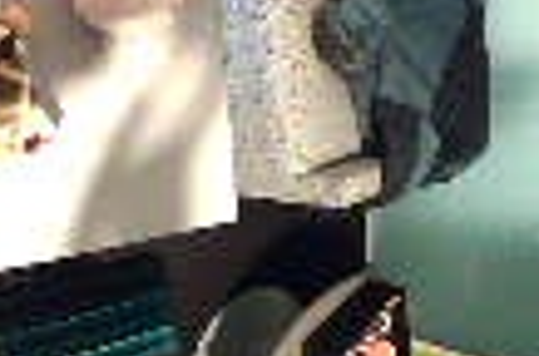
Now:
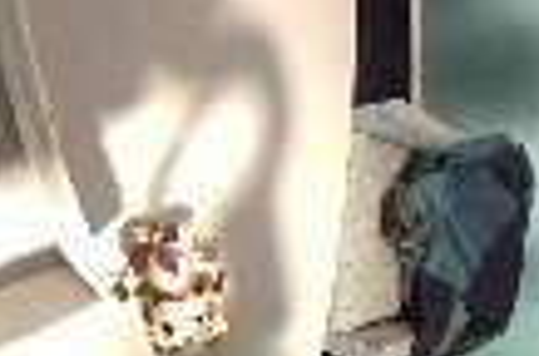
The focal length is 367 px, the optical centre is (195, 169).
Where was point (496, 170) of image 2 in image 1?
out of view
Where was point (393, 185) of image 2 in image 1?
[322, 5]
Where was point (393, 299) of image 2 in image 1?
[350, 132]
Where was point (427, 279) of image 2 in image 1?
[384, 104]
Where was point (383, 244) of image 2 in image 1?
[325, 72]
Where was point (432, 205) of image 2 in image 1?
[373, 21]
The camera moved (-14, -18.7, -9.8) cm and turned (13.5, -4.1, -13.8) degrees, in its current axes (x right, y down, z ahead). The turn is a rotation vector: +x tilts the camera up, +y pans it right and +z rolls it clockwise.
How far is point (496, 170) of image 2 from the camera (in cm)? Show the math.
Match in image 1: out of view, so can't triangulate
Depth by eye ≈ 110.9 cm
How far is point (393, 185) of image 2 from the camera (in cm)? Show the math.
Match in image 1: (322, 5)
Lens distortion: too large to triangulate
Depth by eye ≈ 118.6 cm
